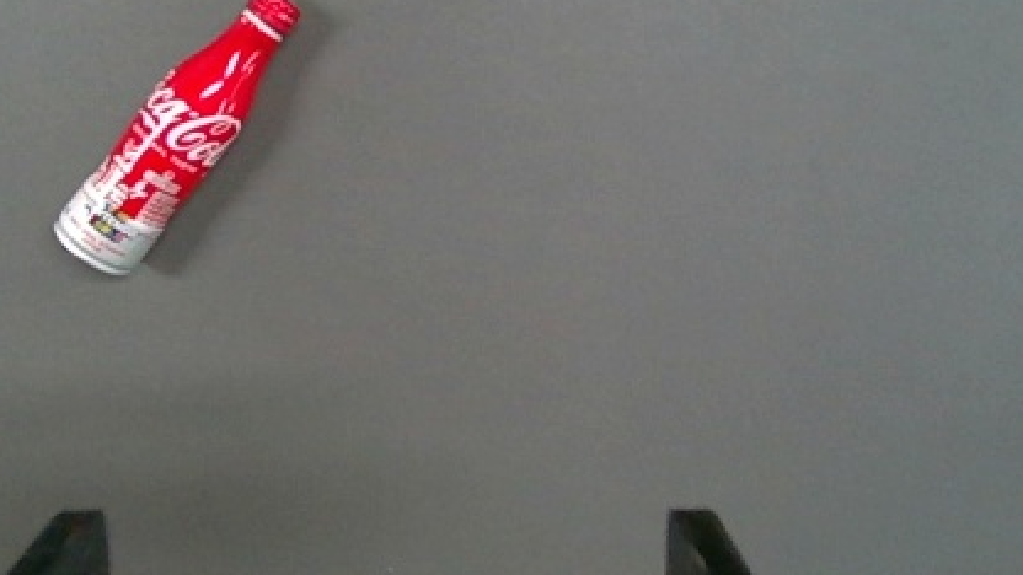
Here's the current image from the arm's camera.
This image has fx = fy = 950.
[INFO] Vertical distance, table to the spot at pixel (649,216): 0.0 cm
